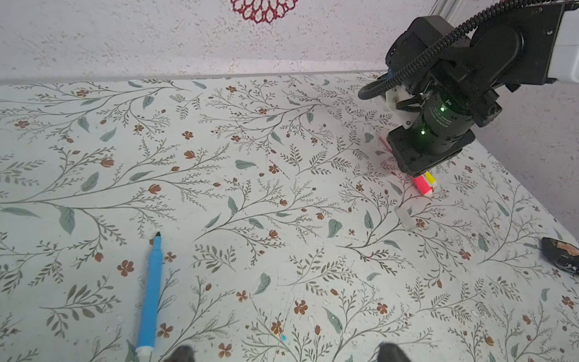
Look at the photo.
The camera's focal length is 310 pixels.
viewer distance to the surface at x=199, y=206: 15.8 inches
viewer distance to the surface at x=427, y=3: 29.0 inches
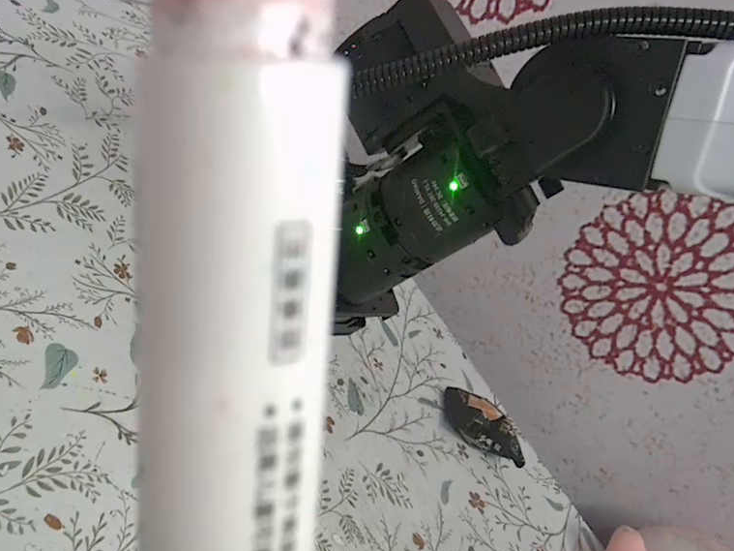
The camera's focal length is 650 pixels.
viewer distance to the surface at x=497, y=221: 14.2 inches
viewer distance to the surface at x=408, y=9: 14.0 inches
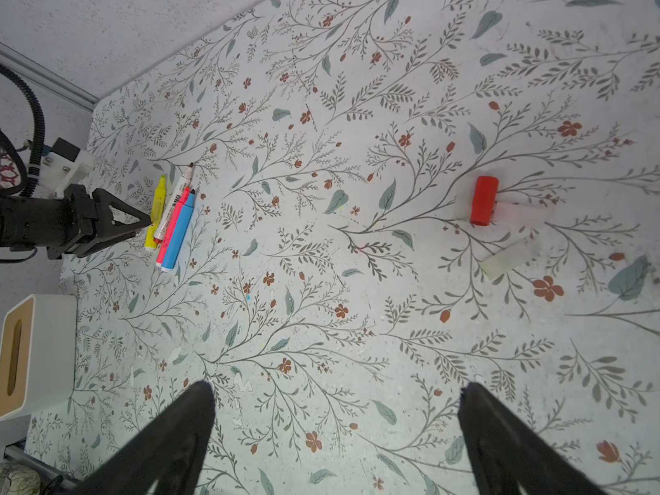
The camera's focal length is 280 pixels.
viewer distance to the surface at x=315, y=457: 11.0 inches
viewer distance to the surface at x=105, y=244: 16.5 inches
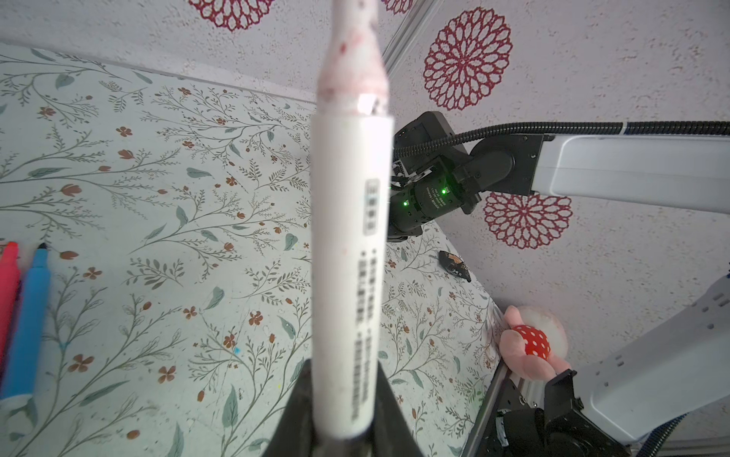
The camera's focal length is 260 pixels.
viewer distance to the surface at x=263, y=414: 10.1 inches
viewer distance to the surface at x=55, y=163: 10.9 inches
